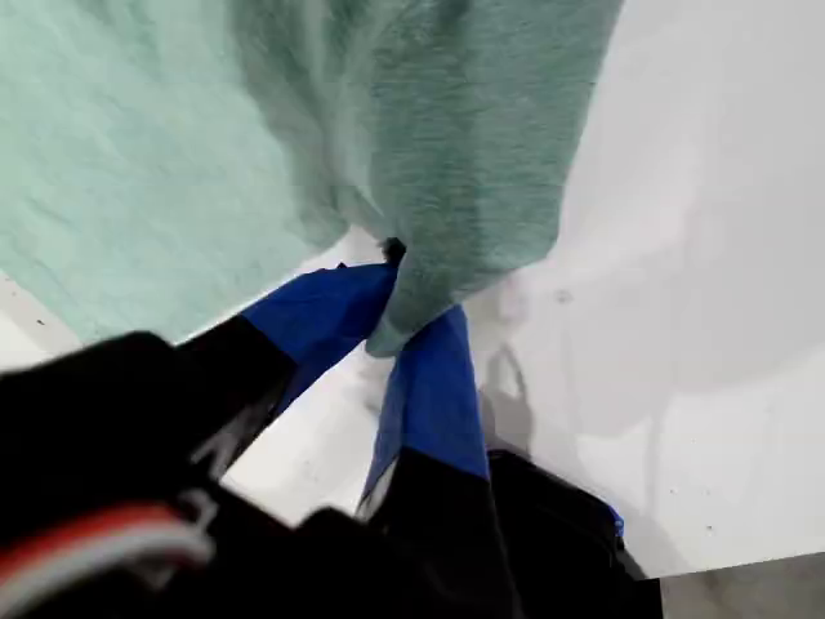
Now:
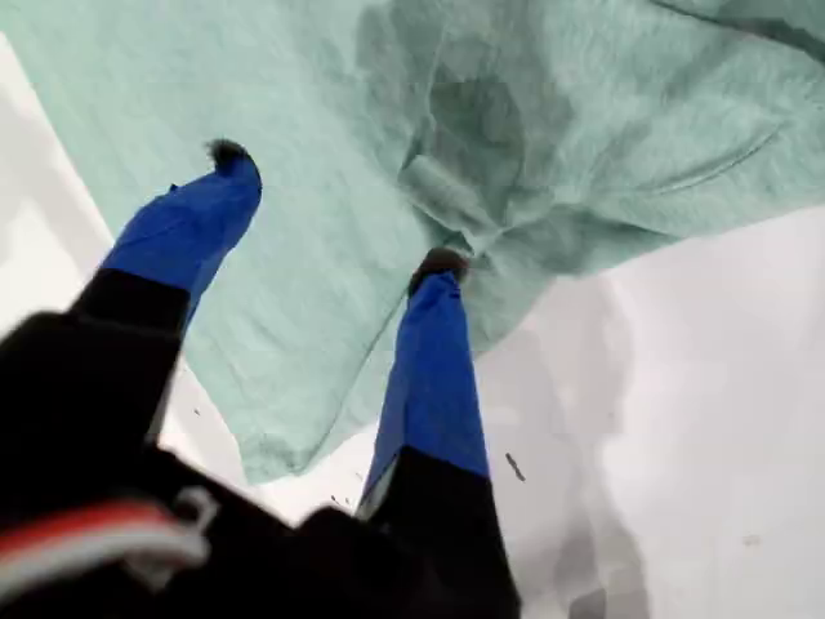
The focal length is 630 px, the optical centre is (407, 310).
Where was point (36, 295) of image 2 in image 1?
out of view
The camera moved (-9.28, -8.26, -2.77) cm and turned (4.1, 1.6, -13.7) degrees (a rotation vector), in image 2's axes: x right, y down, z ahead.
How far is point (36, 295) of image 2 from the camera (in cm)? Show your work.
In image 1: out of view, so can't triangulate
Depth ~ 37.1 cm
